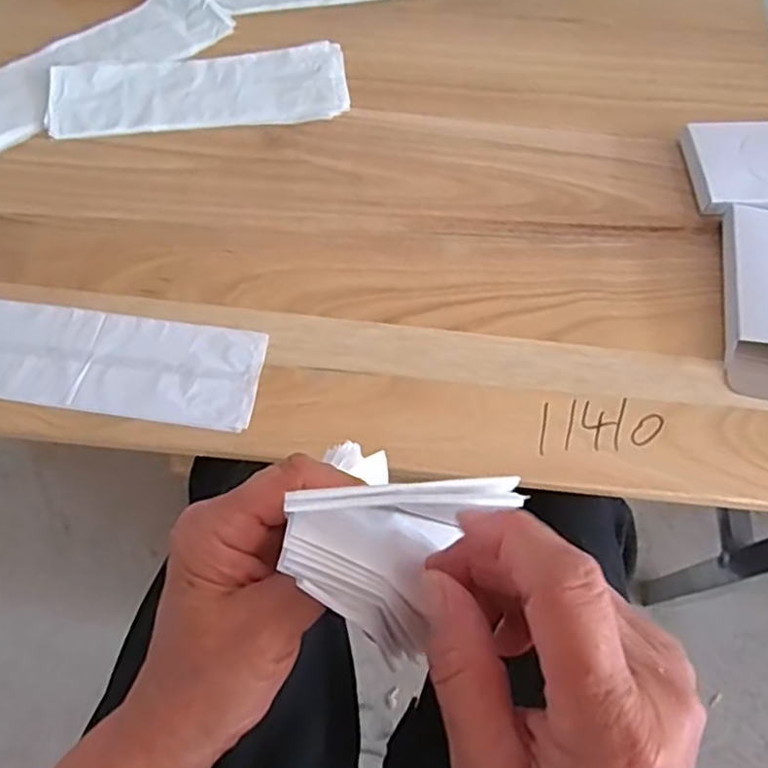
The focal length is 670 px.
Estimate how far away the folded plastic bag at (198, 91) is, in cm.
60.0
